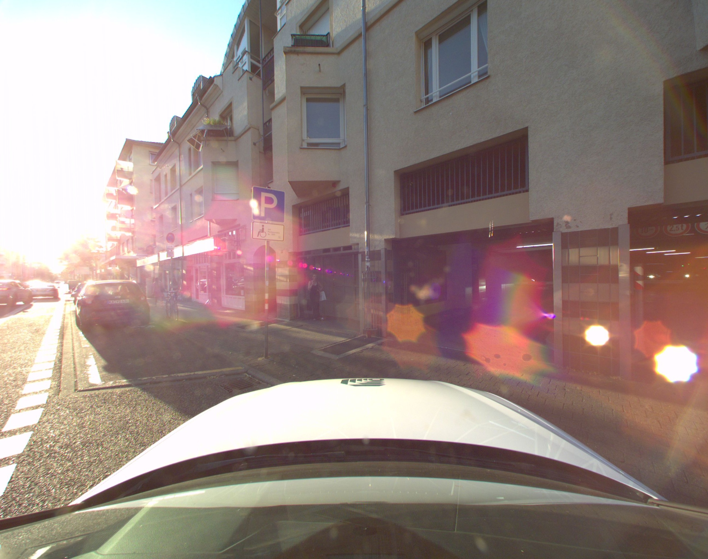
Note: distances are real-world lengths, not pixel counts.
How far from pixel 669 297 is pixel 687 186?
11.9m

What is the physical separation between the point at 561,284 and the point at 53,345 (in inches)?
437

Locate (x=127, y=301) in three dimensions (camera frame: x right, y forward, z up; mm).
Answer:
(-7418, 8503, -745)

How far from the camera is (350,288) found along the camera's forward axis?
29.7 feet

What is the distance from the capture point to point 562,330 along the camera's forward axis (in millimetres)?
4025

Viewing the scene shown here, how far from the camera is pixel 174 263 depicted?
1916 centimetres

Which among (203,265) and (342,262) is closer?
(342,262)

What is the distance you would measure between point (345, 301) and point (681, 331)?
8.26 meters

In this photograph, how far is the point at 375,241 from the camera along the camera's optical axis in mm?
6443

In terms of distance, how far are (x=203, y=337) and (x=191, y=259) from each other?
461 inches

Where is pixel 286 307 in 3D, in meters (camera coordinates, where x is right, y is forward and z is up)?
(-2.47, 9.08, -0.99)

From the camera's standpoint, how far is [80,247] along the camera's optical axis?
2621 centimetres

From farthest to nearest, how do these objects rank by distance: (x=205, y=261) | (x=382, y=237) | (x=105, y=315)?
(x=205, y=261), (x=105, y=315), (x=382, y=237)

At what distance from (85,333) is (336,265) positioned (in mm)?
7744

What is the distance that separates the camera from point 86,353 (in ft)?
18.7

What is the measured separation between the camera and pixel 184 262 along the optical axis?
1664 centimetres

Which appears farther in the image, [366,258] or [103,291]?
[103,291]

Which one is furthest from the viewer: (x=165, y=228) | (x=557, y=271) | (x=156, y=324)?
(x=165, y=228)

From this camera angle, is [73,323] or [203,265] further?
[203,265]

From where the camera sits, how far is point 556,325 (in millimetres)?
4041

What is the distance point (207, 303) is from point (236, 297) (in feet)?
11.9

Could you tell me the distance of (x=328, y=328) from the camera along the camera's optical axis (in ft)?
24.6

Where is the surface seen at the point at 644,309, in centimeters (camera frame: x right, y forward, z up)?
(914, 847, -100)
